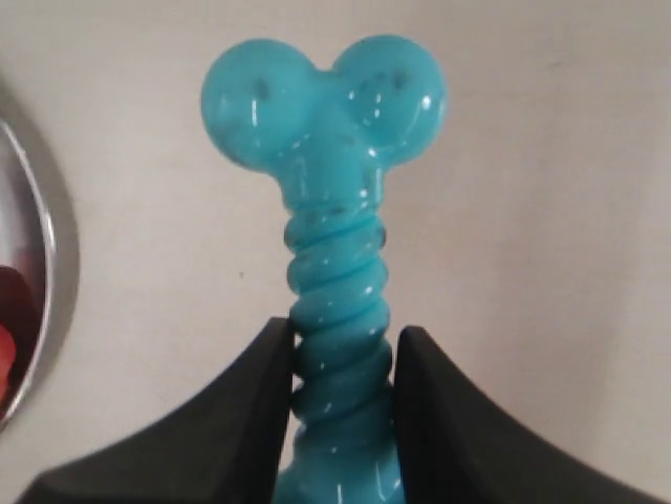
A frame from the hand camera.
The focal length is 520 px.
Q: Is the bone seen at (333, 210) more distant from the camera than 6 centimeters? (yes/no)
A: yes
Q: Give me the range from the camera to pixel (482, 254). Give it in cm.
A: 27.6 centimeters
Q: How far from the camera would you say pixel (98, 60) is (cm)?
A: 24.7 centimeters
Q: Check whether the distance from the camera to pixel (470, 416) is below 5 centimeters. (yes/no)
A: no
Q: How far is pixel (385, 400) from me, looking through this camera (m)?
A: 0.112 meters
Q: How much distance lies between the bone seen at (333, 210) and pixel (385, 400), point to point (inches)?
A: 1.7 inches
